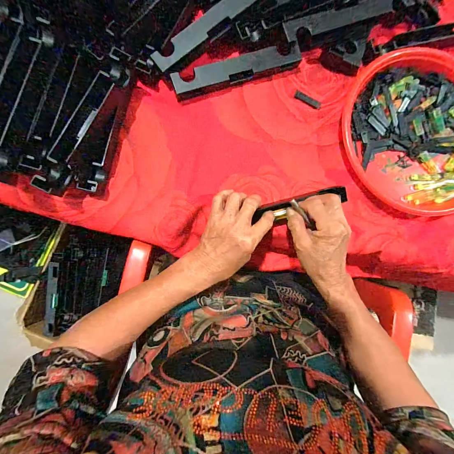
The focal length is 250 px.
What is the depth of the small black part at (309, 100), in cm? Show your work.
Endpoints: (294, 93), (320, 107)
Physical span ≈ 4.6 cm
Apparent span = √((320 − 294)² + (107 − 93)²) = 30 px
Distance = focal length × physical span / apparent span = 250 × 4.6 / 30 = 38.3 cm
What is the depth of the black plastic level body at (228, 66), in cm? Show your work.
Endpoints: (172, 86), (300, 52)
Physical span ≈ 19.2 cm
Apparent span = √((300 − 172)² + (86 − 52)²) = 132 px
Distance = focal length × physical span / apparent span = 250 × 19.2 / 132 = 36.4 cm
